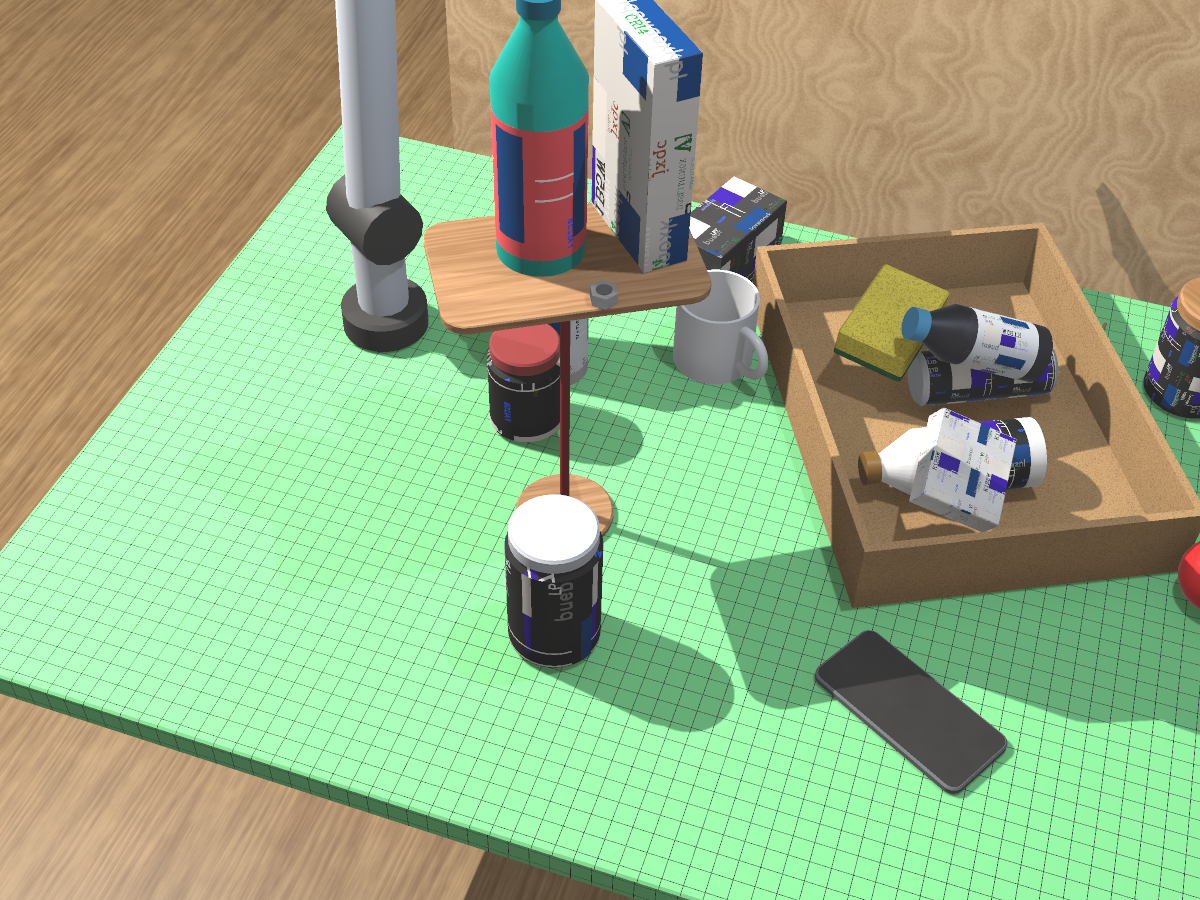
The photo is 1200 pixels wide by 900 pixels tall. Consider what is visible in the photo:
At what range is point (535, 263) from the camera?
113.6 cm

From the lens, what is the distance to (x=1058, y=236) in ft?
6.456

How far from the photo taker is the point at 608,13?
106.3cm

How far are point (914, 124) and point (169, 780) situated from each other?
1.267 meters

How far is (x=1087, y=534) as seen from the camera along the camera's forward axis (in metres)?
1.284

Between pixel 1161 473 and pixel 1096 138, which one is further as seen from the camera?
pixel 1096 138

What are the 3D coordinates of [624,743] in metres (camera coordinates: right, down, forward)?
(0.019, 0.233, 1.212)

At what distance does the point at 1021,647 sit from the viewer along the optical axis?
50.54 inches

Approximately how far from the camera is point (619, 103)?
1.094 m

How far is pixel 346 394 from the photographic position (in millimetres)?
1477

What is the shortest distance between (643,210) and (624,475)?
358 millimetres

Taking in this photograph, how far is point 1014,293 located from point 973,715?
54.4 cm

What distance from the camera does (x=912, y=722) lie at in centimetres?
122.1

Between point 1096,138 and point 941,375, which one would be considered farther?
point 1096,138

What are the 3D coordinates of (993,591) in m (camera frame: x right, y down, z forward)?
(0.341, 0.123, 1.324)

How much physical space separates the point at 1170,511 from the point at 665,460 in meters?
0.450

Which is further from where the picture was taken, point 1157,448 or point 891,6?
point 891,6
